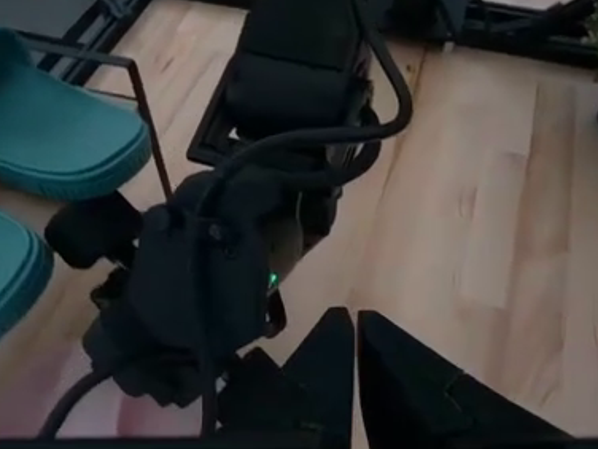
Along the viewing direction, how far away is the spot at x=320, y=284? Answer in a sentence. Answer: The camera is 0.472 m from the spot at x=320, y=284.
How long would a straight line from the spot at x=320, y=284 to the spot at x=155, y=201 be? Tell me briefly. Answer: Best guess: 0.195 m.
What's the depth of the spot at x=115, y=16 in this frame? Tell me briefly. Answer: 0.689 m or so.
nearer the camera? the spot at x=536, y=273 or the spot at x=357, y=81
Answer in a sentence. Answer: The spot at x=357, y=81 is nearer the lens.
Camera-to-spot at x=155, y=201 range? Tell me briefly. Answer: Roughly 0.533 m.
